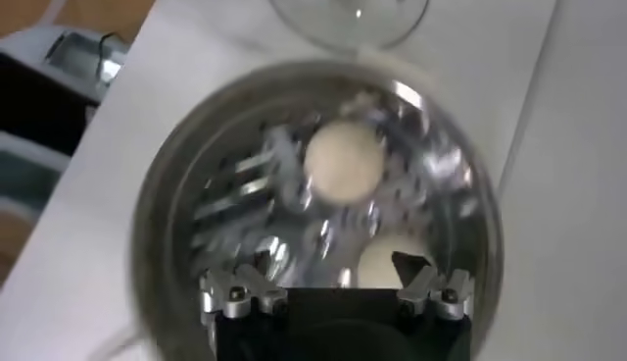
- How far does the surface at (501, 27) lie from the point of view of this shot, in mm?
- ~577 mm
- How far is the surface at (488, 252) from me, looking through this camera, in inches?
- ~11.0 in
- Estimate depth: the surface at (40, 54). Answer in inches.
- ~36.5 in
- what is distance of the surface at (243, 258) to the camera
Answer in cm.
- ~30.8 cm
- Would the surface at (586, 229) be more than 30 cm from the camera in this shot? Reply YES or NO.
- YES
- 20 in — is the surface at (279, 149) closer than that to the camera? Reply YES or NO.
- YES
